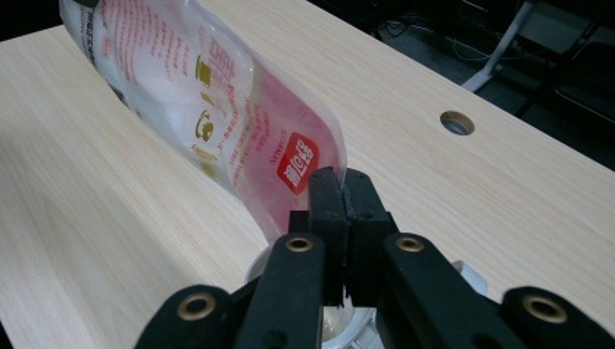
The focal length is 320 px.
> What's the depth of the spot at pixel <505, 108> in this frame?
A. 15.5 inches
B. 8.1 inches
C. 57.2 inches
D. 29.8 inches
C
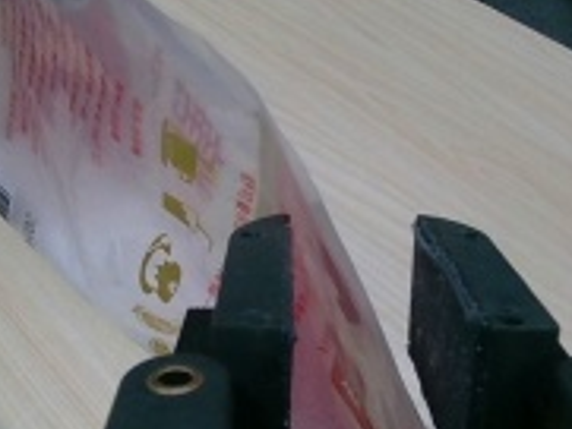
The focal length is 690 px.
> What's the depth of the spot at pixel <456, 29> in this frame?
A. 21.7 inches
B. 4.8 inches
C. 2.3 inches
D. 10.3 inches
A
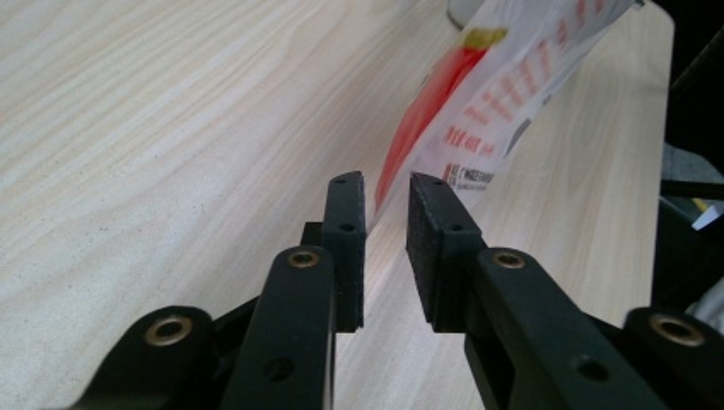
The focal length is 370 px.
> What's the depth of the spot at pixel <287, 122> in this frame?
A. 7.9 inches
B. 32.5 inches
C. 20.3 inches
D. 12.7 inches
A
